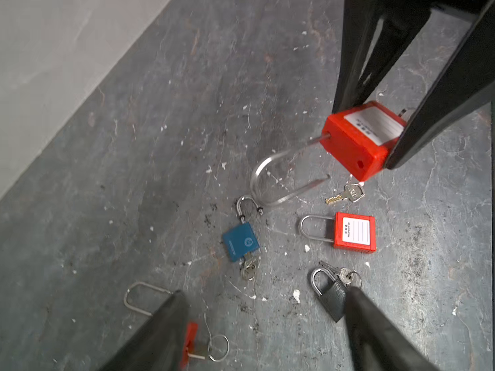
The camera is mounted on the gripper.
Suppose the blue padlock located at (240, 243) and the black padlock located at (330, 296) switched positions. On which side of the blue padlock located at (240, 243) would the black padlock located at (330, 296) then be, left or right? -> left
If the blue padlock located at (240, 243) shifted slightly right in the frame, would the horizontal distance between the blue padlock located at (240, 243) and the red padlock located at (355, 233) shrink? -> yes
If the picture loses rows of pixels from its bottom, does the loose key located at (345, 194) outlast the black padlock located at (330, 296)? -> yes
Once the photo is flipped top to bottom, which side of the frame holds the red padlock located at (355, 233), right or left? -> right
